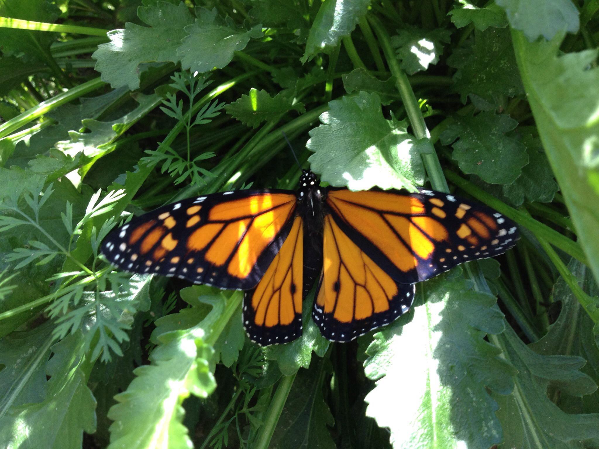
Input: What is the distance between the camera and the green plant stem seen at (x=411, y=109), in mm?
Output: 167 millimetres
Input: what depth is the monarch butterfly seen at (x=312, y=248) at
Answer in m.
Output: 0.162 metres
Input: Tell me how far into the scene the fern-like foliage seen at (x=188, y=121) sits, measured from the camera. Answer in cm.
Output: 16.8 centimetres
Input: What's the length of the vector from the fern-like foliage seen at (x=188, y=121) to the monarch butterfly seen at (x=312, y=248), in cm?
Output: 4.4 centimetres
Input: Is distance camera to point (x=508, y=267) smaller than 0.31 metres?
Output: Yes
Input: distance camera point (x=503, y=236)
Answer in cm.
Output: 14.4 centimetres
